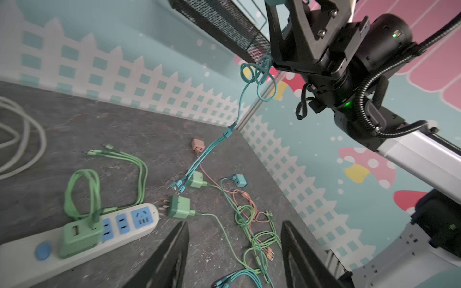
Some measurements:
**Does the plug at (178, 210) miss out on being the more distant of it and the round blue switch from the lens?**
no

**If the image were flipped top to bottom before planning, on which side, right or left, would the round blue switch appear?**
left

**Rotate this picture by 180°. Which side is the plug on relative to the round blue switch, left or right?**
left

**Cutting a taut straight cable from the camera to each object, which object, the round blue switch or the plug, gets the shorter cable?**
the round blue switch

